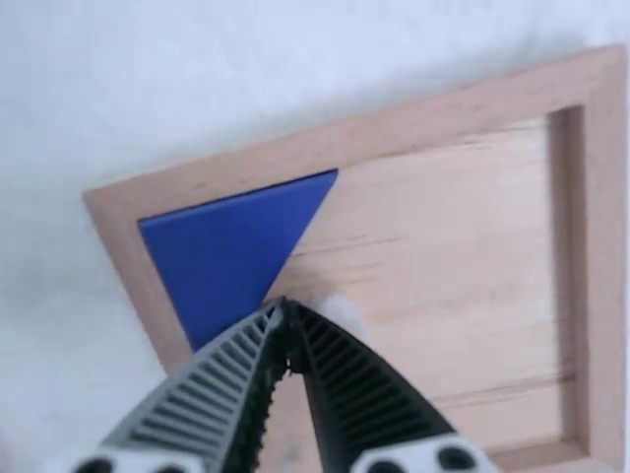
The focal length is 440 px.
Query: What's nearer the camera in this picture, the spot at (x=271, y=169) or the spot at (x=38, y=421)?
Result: spot at (x=271, y=169)
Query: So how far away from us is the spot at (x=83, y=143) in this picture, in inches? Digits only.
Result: 4.3
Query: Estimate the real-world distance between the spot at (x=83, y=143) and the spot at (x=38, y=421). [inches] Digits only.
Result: 3.7
